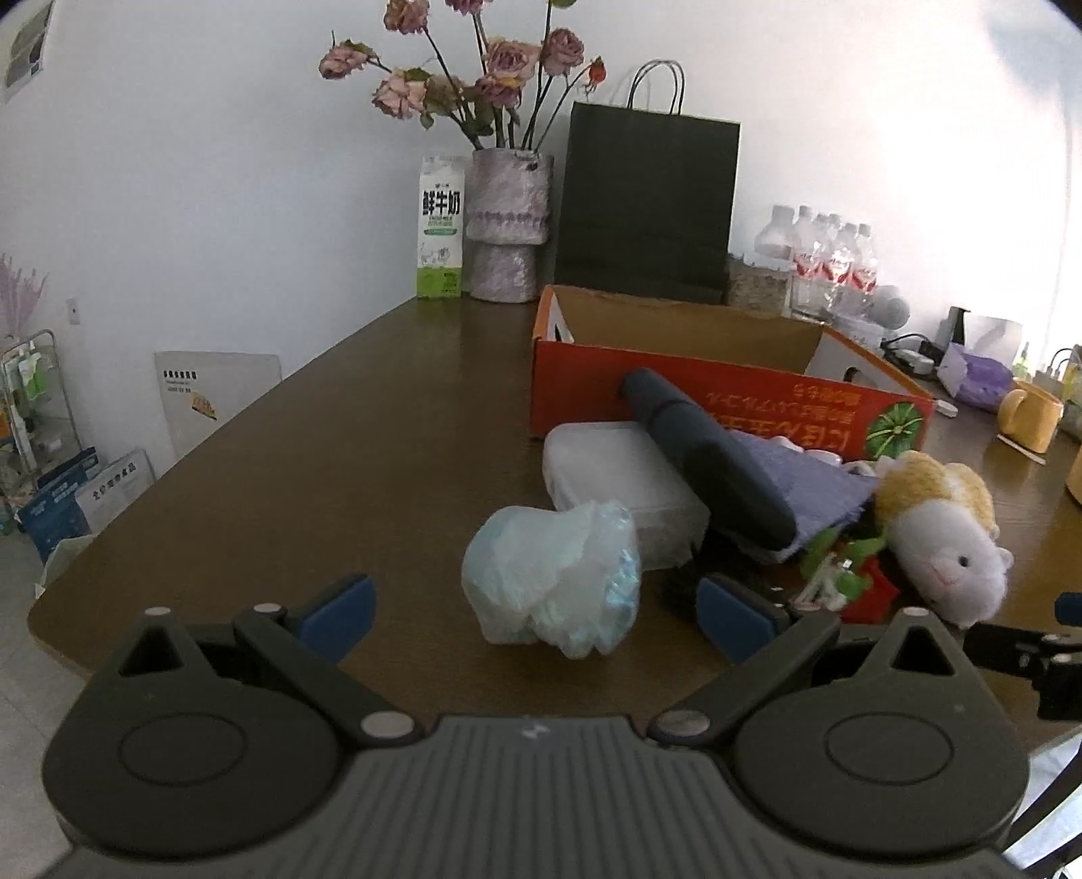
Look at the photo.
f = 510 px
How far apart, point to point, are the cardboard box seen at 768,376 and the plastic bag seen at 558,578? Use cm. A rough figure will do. Just about 23 cm.
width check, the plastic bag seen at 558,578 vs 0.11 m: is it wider No.
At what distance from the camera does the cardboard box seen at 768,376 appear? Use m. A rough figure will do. Its depth is about 0.32 m.
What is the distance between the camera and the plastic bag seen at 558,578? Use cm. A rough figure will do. Estimated at 17 cm.
